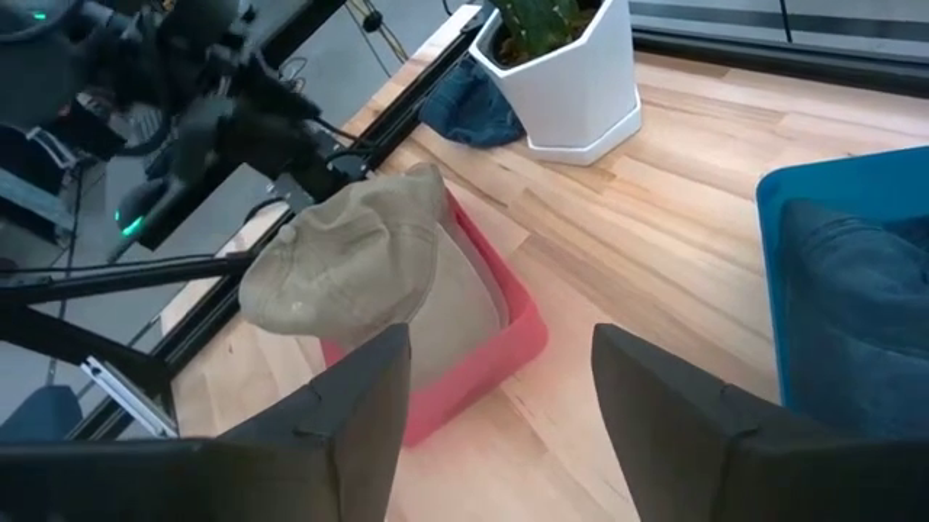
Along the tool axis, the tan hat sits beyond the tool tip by 25.2 cm.
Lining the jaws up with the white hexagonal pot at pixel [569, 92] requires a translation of 8.5 cm right and 5.2 cm up.
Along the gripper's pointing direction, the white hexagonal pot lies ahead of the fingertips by 34.8 cm.
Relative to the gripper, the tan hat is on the left.
